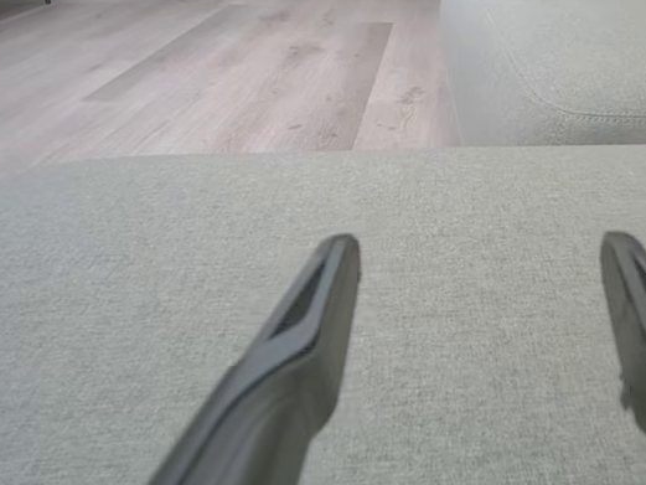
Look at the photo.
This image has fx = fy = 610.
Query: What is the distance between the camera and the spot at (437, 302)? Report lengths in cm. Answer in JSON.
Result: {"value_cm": 25.6}
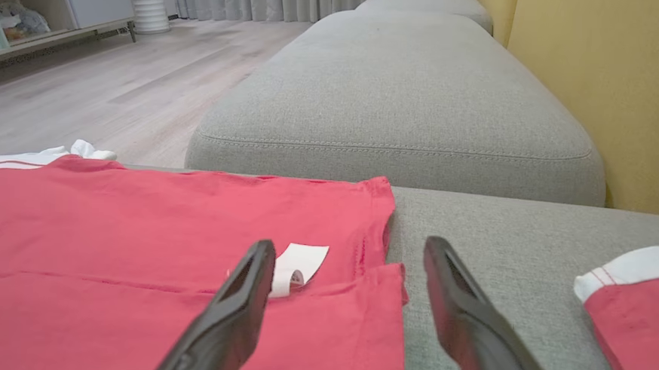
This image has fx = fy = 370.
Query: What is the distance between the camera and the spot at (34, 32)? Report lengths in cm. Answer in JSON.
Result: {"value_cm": 222.6}
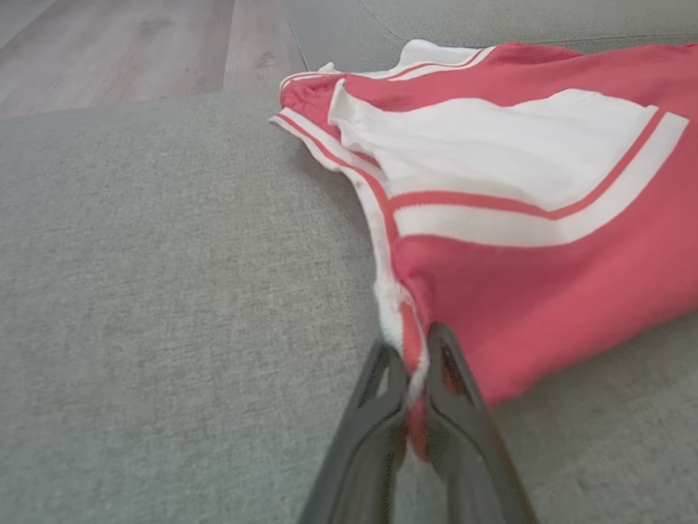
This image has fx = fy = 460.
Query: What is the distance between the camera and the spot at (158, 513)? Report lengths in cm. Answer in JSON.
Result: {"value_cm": 10.4}
